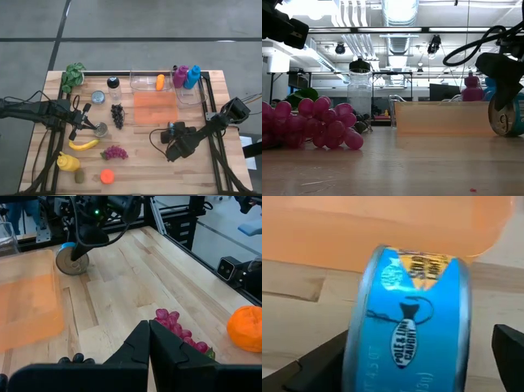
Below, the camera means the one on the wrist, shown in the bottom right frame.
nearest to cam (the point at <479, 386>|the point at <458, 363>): point at <458, 363>
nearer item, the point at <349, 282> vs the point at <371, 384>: point at <371, 384>
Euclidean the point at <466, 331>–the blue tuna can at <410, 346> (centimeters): 1.8
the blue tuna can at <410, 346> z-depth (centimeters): 7.6
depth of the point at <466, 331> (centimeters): 7.8
